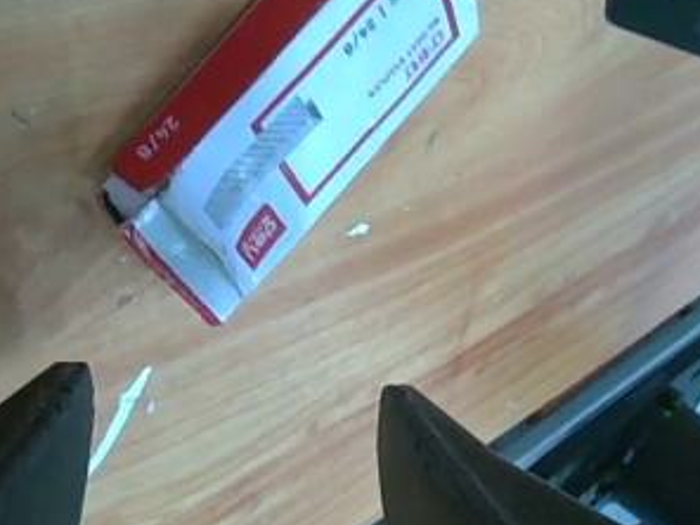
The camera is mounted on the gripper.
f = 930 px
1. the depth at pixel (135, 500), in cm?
The camera is 20.2 cm from pixel (135, 500).
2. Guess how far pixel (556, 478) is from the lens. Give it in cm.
Somewhere near 43.5 cm.
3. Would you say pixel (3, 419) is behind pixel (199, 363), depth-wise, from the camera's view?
No
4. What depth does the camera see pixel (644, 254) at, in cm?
Roughly 37.5 cm from the viewpoint.
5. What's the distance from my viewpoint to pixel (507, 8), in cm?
Close to 20.7 cm.
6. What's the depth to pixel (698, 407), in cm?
That's 61.8 cm.
